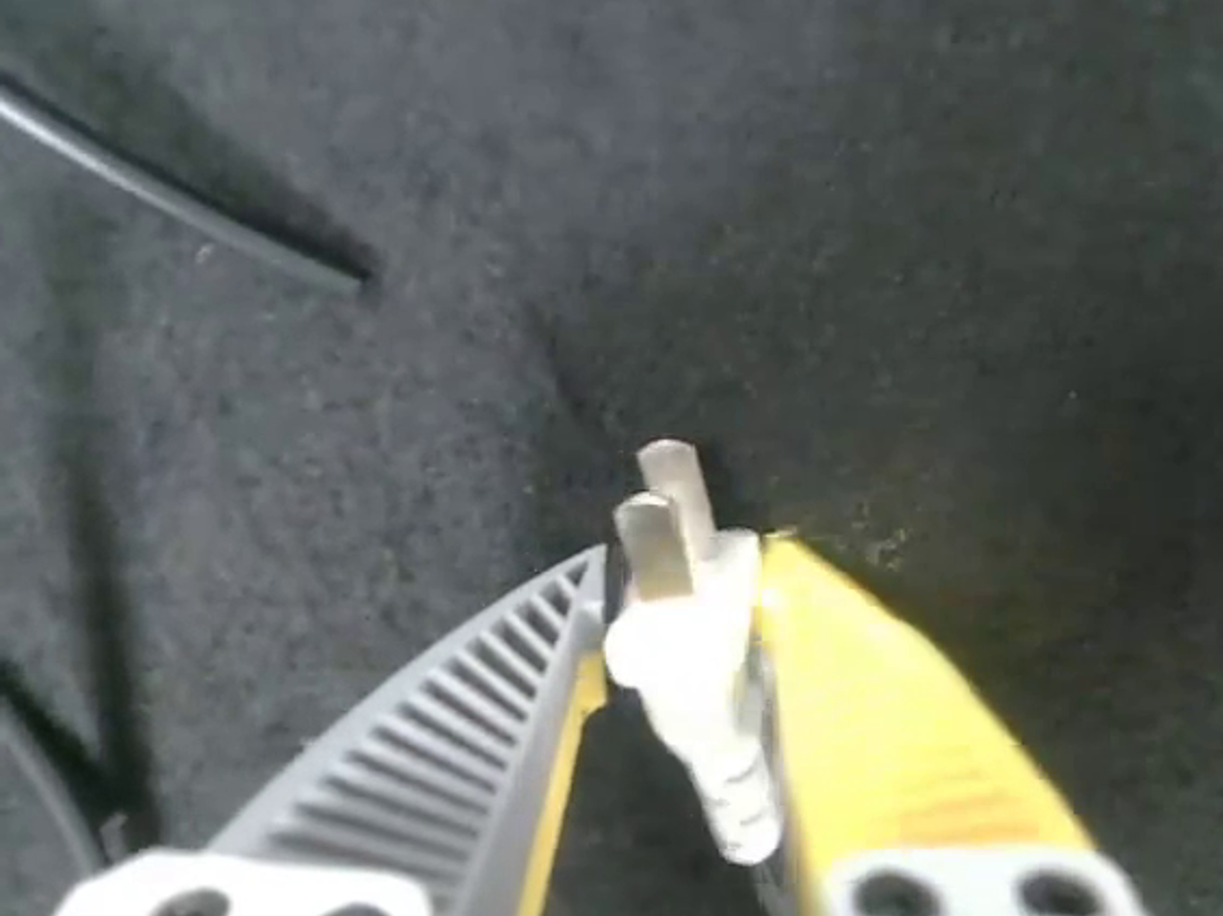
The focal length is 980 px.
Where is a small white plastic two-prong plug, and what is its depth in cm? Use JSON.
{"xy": [693, 694], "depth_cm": 11.2}
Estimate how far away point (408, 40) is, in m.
0.10
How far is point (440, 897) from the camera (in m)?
0.08
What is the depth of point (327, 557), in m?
0.12
